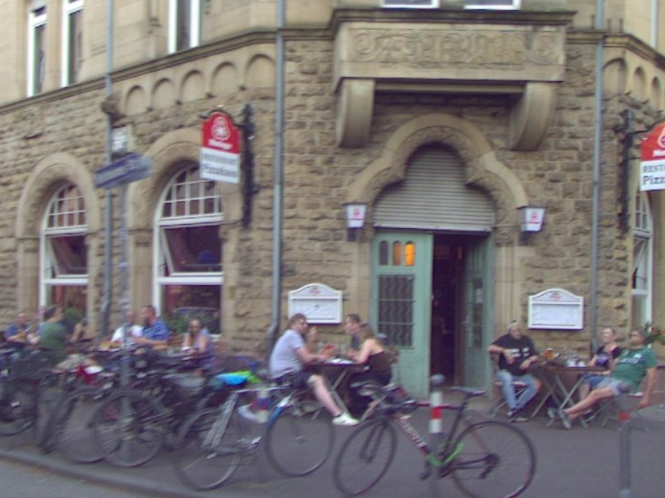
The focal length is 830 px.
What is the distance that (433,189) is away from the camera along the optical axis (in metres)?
12.7

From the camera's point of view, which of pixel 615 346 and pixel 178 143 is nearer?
pixel 615 346

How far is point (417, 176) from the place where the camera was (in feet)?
41.5

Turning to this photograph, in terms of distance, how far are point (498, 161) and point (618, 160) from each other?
1818mm

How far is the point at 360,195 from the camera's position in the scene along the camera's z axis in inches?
481

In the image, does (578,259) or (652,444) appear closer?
(652,444)

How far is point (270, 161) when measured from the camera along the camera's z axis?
12345mm

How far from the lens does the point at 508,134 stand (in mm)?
12496

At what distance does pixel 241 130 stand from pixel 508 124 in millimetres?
3854

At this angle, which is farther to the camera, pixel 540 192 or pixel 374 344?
pixel 540 192

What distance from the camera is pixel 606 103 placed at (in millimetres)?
12728

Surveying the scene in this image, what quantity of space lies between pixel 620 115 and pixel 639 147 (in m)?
0.66

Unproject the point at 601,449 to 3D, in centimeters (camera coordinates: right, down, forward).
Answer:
(285, 210, 937)

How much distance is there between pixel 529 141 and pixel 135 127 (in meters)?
6.35

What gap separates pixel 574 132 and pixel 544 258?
5.88 feet

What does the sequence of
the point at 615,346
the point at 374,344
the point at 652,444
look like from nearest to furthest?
the point at 652,444 → the point at 374,344 → the point at 615,346

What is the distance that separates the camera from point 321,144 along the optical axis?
12.2 meters

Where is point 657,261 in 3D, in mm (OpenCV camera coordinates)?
(5431, 236, 15128)

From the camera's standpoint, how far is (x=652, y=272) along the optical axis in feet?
49.8

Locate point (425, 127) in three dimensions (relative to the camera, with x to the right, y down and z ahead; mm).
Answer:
(1281, -1670, 12400)

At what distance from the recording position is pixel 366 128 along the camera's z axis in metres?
11.9

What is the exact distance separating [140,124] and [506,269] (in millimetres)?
6362

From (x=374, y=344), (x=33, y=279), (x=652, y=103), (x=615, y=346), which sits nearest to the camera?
(x=374, y=344)
